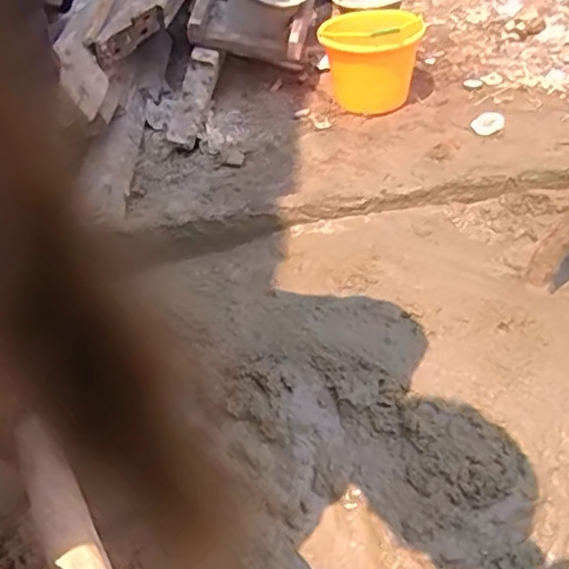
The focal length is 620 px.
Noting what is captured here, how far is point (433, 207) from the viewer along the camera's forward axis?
129.2 centimetres

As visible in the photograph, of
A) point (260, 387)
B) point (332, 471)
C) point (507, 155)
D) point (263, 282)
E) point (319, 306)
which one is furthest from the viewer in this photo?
point (507, 155)

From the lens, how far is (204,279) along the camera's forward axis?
127.1 cm

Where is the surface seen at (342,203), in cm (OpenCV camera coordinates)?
(11.8, -16.6, 128.0)

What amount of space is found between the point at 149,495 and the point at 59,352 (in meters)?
0.318

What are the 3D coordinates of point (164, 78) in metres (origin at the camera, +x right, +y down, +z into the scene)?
(-0.389, -0.669, 2.039)

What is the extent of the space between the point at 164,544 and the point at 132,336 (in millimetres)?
411

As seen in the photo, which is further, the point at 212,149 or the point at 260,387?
the point at 212,149

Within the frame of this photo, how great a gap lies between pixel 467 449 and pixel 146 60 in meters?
1.643

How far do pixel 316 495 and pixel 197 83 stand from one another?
4.462 ft

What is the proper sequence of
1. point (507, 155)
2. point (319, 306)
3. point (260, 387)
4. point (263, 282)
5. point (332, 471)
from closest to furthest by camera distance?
1. point (332, 471)
2. point (260, 387)
3. point (319, 306)
4. point (263, 282)
5. point (507, 155)

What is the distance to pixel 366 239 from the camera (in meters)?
1.215

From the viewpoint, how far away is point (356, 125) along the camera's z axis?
68.90 inches

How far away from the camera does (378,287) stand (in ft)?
3.421

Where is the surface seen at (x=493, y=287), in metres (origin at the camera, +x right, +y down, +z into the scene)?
(0.347, 0.006, 1.035)

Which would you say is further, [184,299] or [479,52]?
[479,52]

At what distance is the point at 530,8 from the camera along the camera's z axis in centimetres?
213.8

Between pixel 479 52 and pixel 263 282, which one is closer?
pixel 263 282

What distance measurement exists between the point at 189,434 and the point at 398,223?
0.603 metres

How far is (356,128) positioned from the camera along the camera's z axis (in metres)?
1.740

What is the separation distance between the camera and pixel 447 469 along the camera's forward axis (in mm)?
792

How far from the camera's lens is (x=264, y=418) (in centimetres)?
90.7

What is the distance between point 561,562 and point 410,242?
621 mm
